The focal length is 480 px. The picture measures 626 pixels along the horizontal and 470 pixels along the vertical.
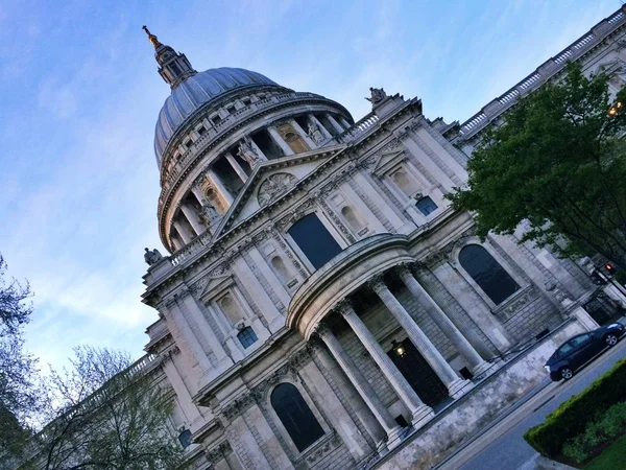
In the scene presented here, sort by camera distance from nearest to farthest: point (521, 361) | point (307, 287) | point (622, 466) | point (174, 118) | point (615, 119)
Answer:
1. point (622, 466)
2. point (615, 119)
3. point (521, 361)
4. point (307, 287)
5. point (174, 118)

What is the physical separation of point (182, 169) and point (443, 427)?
30894mm

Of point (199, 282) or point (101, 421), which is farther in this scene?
point (199, 282)

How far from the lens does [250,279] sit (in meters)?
29.5

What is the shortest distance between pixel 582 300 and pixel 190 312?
21630 mm

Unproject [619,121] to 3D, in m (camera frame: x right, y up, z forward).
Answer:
(10.62, 3.93, 16.77)

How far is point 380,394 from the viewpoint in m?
24.8

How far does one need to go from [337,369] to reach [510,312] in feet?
31.2

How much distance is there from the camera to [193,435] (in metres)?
28.7

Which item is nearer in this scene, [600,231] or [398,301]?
[600,231]

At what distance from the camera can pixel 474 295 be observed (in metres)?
25.9

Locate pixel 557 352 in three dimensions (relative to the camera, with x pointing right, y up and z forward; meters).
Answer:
(9.04, -4.34, 17.86)

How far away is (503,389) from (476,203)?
7.58m

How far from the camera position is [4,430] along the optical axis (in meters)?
13.9

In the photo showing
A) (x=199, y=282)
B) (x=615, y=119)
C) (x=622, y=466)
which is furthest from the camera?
(x=199, y=282)

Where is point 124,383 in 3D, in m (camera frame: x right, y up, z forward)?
(-9.06, -7.15, 23.25)

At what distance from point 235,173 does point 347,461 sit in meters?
25.5

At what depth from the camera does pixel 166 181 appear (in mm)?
46906

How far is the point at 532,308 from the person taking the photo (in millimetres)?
25031

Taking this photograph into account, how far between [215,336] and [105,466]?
12.1m

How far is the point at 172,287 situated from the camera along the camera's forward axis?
101ft

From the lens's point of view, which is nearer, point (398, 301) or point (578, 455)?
point (578, 455)

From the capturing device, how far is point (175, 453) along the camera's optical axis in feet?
73.7
